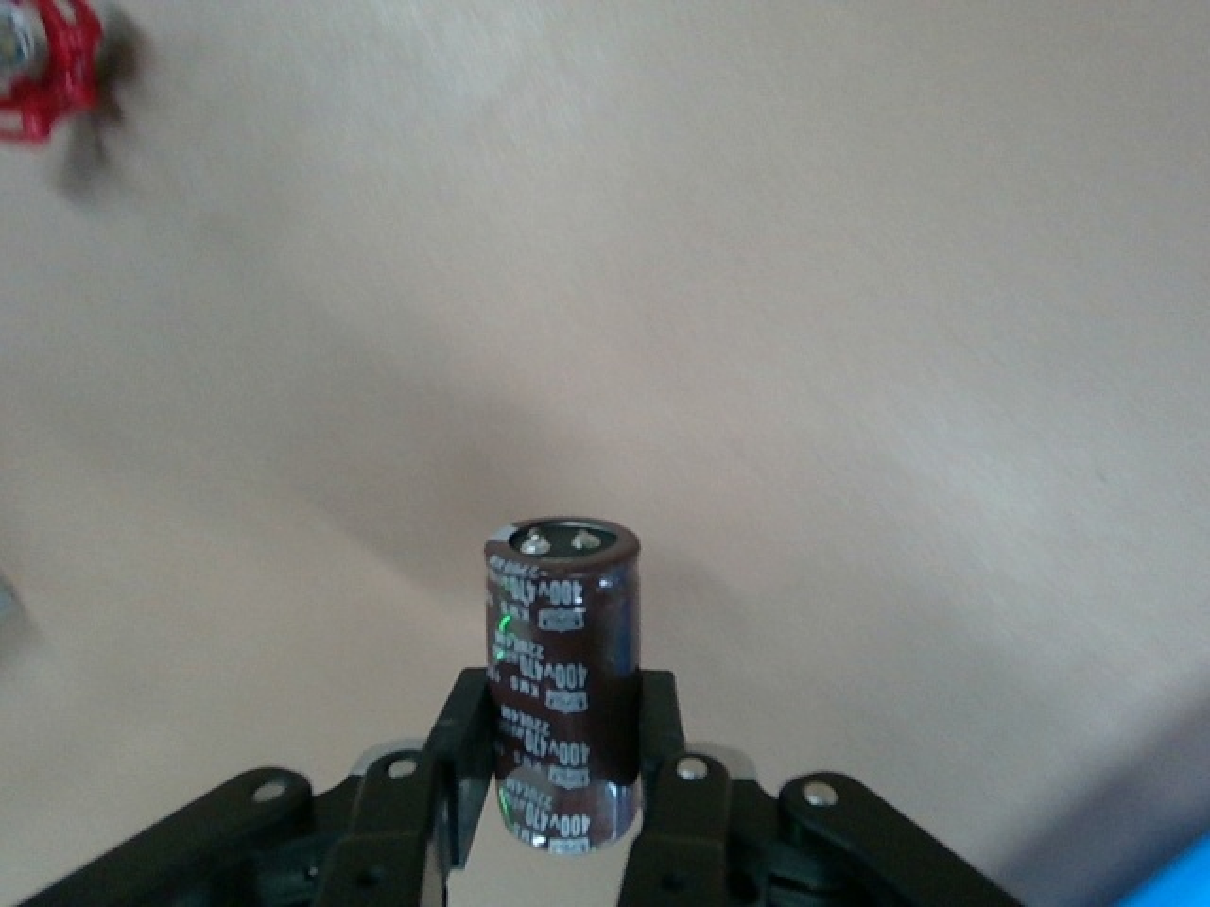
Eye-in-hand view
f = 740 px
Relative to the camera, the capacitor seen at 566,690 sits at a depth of 13.8 centimeters.
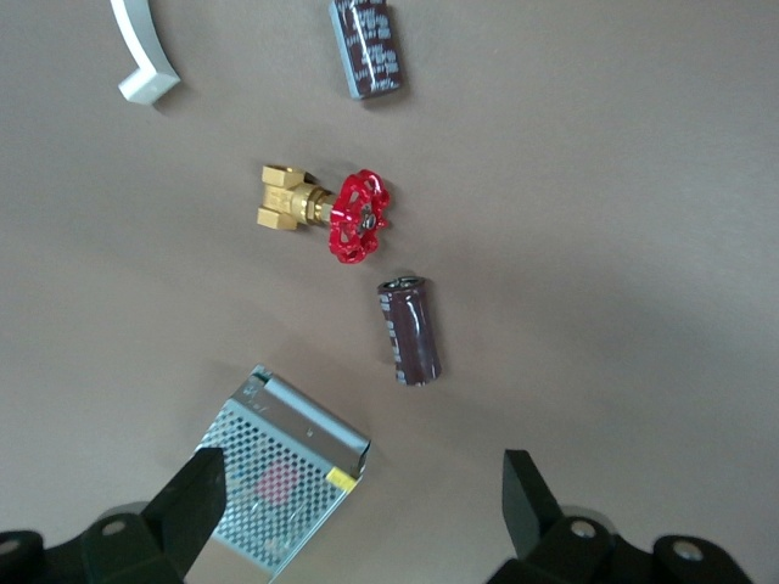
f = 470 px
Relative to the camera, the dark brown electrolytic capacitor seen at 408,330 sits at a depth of 28.3 centimeters.
